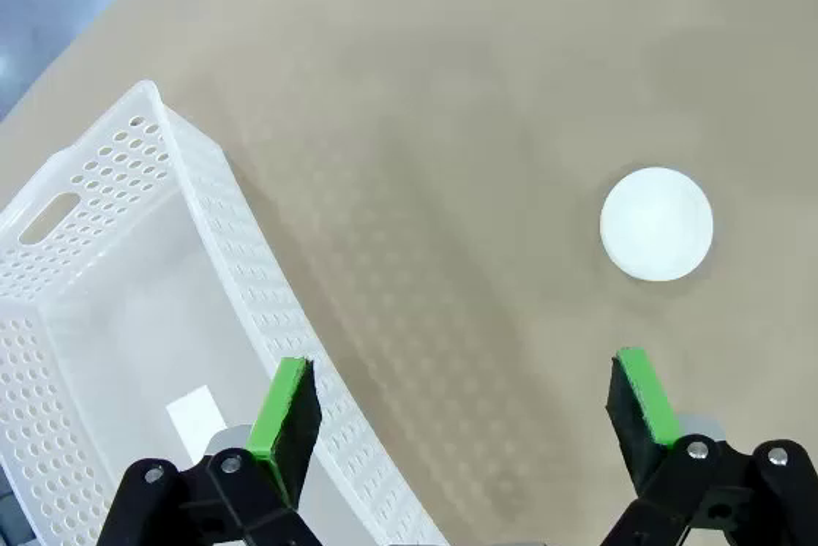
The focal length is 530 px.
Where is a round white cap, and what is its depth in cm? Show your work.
Location: (657, 226)
Edge pixels: (657, 167), (657, 281)
Size in the image = 281 - 167 = 114 px
Physical size ≈ 5.4 cm
Distance = focal length × physical size / size in the image = 530 × 5.4 / 114 = 25.1 cm
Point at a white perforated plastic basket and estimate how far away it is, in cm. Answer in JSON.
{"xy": [177, 255], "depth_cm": 26.8}
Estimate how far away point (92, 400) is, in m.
0.261
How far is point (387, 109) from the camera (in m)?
0.268
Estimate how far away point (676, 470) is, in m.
0.087
